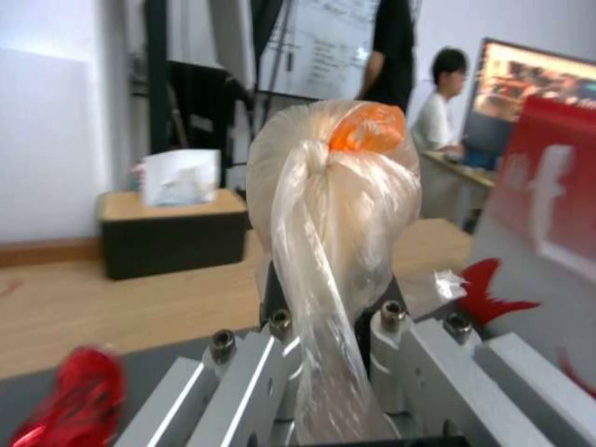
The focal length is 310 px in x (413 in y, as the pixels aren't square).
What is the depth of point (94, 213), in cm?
49.4
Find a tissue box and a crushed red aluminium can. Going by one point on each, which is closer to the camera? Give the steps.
Tissue box: at (146, 239), depth ≈ 46.5 cm
Crushed red aluminium can: at (77, 416), depth ≈ 26.8 cm
Compare the depths: 26.8 < 46.5
Closer: crushed red aluminium can
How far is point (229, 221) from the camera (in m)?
0.532
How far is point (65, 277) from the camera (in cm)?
45.5
